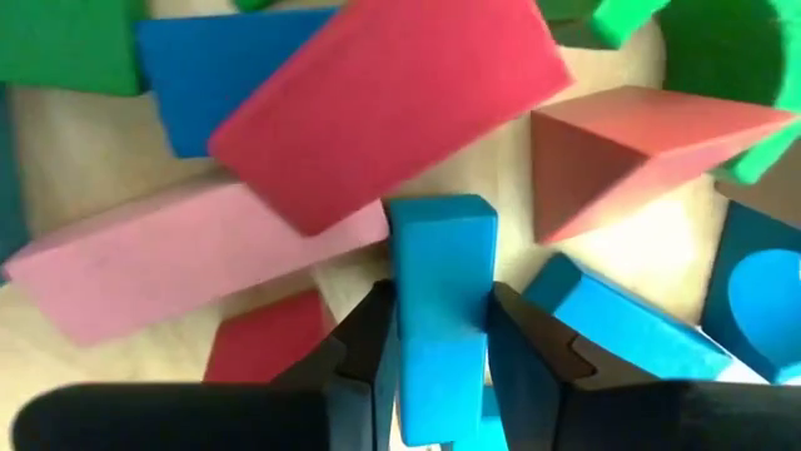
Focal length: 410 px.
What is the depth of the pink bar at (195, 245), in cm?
9.2
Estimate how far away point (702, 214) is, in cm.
13.3
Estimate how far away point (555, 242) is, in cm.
12.5
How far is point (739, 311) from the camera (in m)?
0.141
